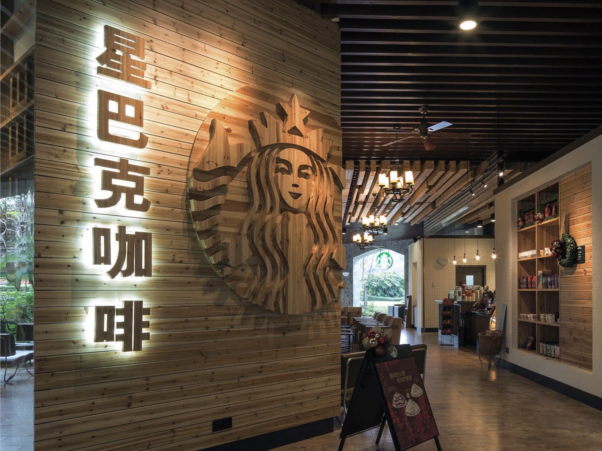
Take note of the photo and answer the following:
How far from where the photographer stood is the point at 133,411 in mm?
3875

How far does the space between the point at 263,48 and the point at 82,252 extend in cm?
264

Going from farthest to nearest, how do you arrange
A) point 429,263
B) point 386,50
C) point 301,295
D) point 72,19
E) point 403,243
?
1. point 403,243
2. point 429,263
3. point 386,50
4. point 301,295
5. point 72,19

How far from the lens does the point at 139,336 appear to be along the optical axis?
12.6ft

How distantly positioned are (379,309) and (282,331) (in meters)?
23.6

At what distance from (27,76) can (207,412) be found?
2.88 metres

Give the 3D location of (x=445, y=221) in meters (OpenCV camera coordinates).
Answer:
(4.24, -0.12, 15.36)

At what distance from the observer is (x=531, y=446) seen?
5.05 metres

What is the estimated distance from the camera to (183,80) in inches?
172

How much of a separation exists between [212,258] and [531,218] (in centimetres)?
660

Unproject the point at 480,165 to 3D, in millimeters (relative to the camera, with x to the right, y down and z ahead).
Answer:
(3689, -1231, 10805)

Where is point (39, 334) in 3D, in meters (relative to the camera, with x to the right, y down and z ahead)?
(-1.68, 0.70, 3.39)

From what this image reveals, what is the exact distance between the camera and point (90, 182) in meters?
3.66

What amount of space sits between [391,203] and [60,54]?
11309mm

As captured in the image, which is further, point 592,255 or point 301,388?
point 592,255

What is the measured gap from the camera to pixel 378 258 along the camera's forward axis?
27672 mm

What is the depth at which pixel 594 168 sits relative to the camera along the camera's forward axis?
6574 mm

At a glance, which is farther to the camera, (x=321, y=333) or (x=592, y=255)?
(x=592, y=255)

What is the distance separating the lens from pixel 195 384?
4285 mm

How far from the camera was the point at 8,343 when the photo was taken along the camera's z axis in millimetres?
3279

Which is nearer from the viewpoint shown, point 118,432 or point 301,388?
point 118,432

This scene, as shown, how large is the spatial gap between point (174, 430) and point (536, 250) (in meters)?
6.78

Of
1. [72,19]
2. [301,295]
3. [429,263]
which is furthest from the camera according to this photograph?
[429,263]
